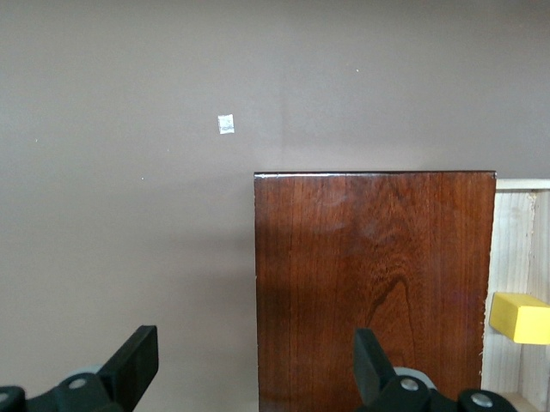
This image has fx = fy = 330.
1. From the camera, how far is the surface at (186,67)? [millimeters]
531mm
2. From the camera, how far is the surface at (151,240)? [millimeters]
567mm
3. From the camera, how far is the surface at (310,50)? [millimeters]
529mm
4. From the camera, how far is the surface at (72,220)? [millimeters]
562mm
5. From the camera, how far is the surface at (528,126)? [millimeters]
546mm
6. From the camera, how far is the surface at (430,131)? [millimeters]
546mm
